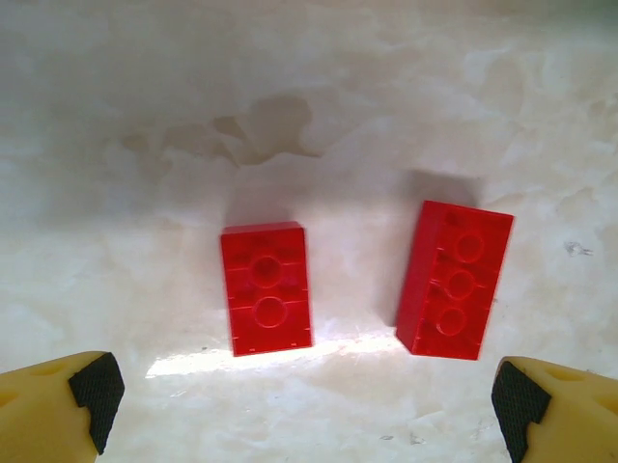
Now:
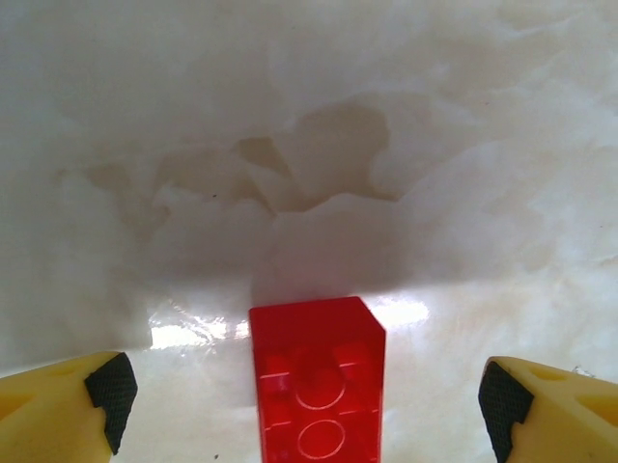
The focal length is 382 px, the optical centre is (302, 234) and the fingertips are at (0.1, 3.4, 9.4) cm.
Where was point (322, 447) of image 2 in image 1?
[271, 319]
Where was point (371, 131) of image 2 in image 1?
[299, 112]
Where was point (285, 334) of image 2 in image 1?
[240, 234]
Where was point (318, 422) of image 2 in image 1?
[266, 297]
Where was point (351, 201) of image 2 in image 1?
[289, 157]
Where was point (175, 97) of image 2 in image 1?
[174, 93]
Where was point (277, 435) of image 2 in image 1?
[241, 316]
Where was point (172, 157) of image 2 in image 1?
[173, 130]
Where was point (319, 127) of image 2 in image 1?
[265, 110]
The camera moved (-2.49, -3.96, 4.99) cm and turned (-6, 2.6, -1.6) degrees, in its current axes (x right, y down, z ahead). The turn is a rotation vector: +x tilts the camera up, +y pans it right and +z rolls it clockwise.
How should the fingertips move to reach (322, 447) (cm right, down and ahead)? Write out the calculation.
In image 1: (271, 319)
Lens distortion: small
With the camera's turn undone = (271, 319) rotated by (6, -2.6, 1.6) degrees = (252, 277)
Disparity in y = 277 − 447 = -170 px
Pixels from centre = 277 − 234 = 43 px
Depth = (focal length × move down − pixels from centre × move ahead) / disparity = (382 × (-3.96) − 43 × 4.99) / (-170) = (-1512.72 − 214.57) / (-170) = -1727.29 / (-170) = 10.2 cm
Right of the camera = (x − centre x) × depth / focal length = (322 − 302) × 10.2 / 382 = 0.5 cm
Down from the camera = (y − centre y) × depth / focal length = (447 − 234) × 10.2 / 382 = 5.7 cm
Offset = (right, down, depth) − fingertips = (0.5, 5.7, 10.2) − (0.1, 3.4, 9.4) = (0.4, 2.3, 0.8) cm
Would closing now pinch that exact spot? no
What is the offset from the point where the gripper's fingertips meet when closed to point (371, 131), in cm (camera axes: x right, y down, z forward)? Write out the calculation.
In image 1: (299, 112)
Lens distortion: small
With the camera's turn undone = (299, 112) rotated by (6, -2.6, 1.6) degrees = (285, 66)
Disparity in x = 285 − 371 = -86 px
Pixels from centre = 285 − 302 = -17 px
Depth = (focal length × move right − pixels from centre × move ahead) / disparity = (382 × (-2.49) − (-17) × 4.99) / (-86) = (-951.18 − (-84.83)) / (-86) = -866.35 / (-86) = 10.1 cm
Right of the camera = (x − centre x) × depth / focal length = (371 − 302) × 10.1 / 382 = 1.8 cm
Down from the camera = (y − centre y) × depth / focal length = (131 − 234) × 10.1 / 382 = -2.7 cm
Offset = (right, down, depth) − fingertips = (1.8, -2.7, 10.1) − (0.1, 3.4, 9.4) = (1.7, -6.1, 0.7) cm
Would closing now pinch that exact spot? no
